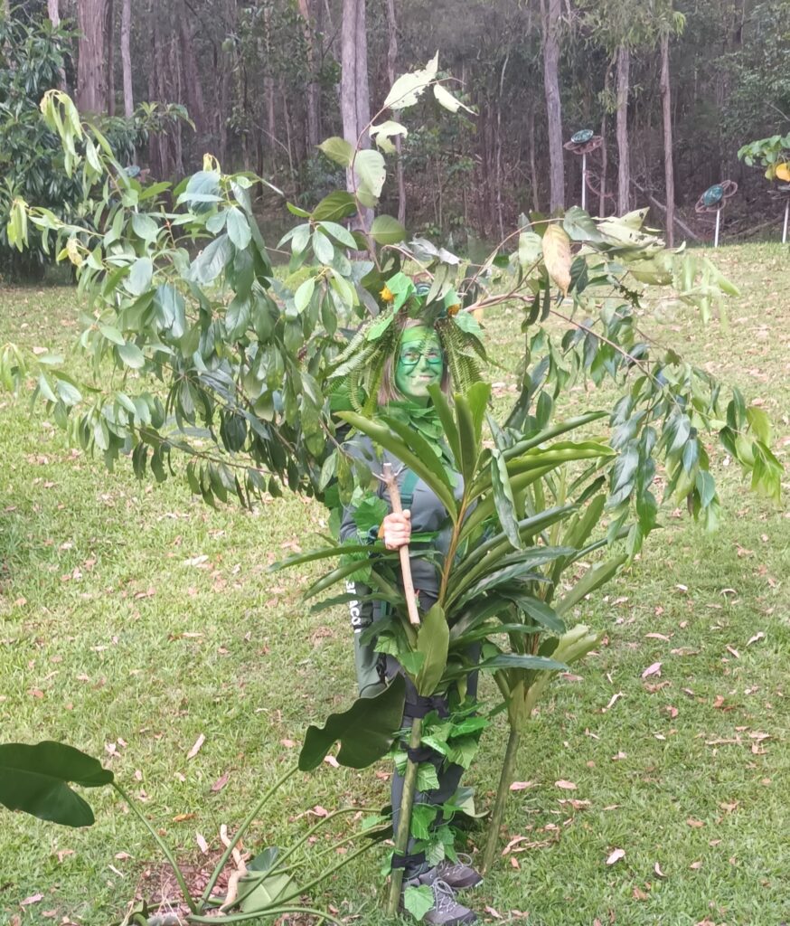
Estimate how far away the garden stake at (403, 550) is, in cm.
224.4
